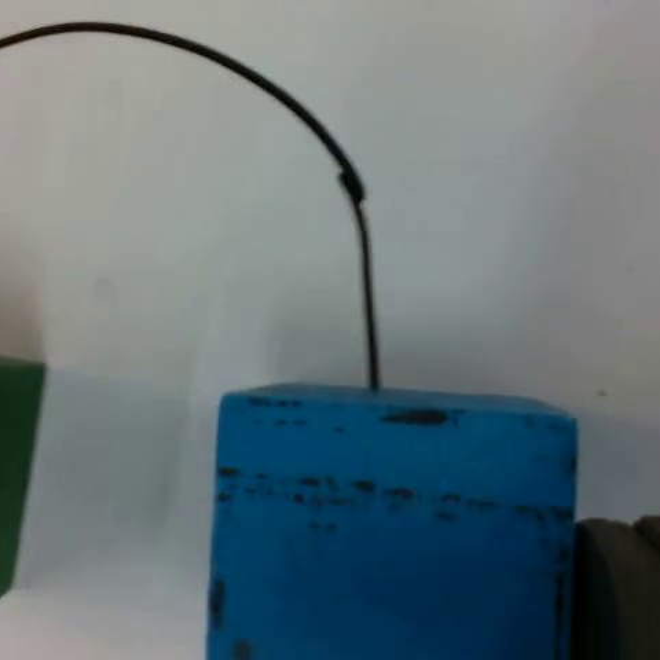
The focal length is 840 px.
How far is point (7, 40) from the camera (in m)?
0.183
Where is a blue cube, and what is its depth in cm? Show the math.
Pixel: (393, 523)
Endpoints: (215, 520), (572, 535)
Size in the image = √((572 - 215)² + (535 - 520)²) = 357 px
Physical size ≈ 4.7 cm
Distance from the camera = focal length × physical size / size in the image = 840 × 4.7 / 357 = 11.1 cm
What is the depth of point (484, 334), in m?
0.165
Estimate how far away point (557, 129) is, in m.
0.164
